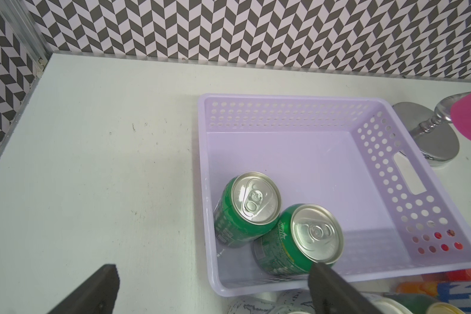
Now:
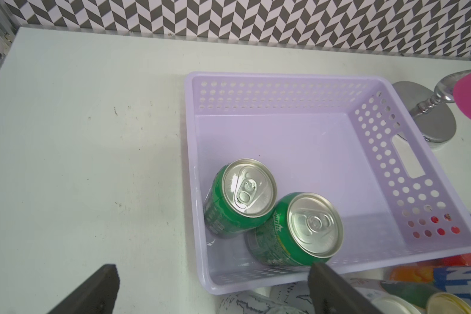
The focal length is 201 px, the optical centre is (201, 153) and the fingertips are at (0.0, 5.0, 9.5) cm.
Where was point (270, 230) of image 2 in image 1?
[275, 239]
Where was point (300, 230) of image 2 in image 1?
[303, 238]
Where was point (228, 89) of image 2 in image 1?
[236, 109]
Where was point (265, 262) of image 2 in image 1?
[271, 272]
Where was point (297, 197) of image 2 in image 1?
[300, 207]
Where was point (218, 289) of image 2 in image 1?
[226, 291]
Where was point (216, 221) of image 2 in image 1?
[225, 229]
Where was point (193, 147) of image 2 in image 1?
[204, 161]
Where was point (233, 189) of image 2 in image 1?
[241, 199]
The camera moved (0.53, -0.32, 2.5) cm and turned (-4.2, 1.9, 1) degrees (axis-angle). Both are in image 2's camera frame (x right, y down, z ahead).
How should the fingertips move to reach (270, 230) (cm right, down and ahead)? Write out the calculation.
Match in image 1: (275, 239)
Lens distortion: small, but non-square pixels can throw off triangulation
Depth by eye ≈ 20.1 cm
Right of the camera ≈ 6.9 cm
Down from the camera ≈ 7.2 cm
Offset = (right, down, depth) - fingertips = (6.9, 7.2, 20.1) - (0.0, 5.0, 9.5) = (6.9, 2.2, 10.6) cm
Between the fingers? no
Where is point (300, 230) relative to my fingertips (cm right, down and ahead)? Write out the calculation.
Match in image 1: (303, 238)
Lens distortion: small
Corrected for the turn = (303, 238) rotated by (4.2, -1.9, -1) degrees = (293, 218)
Shift in y = 218 - 230 = -12 px
Pixels from centre = 218 - 153 = 65 px
Depth = (focal length × move down - pixels from centre × move ahead) / shift = (201 × (-0.32) - 65 × 2.5) / (-12) = (-64.32 - 162.5) / (-12) = -226.82 / (-12) = 18.9 cm
Right of the camera ≈ 9.2 cm
Down from the camera ≈ 6.8 cm
Offset = (right, down, depth) - fingertips = (9.2, 6.8, 18.9) - (0.0, 5.0, 9.5) = (9.2, 1.8, 9.4) cm
Between the fingers? no
